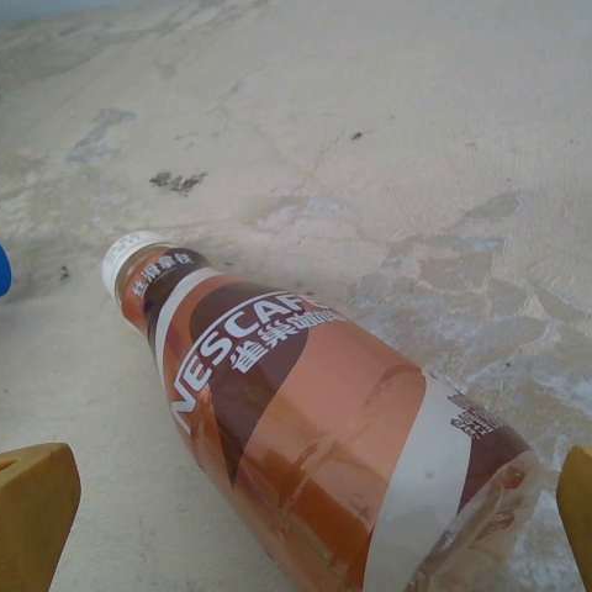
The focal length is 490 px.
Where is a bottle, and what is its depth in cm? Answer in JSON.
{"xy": [368, 475], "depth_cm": 9.1}
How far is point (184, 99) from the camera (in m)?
0.313
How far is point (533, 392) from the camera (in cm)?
16.1
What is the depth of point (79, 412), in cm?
18.2
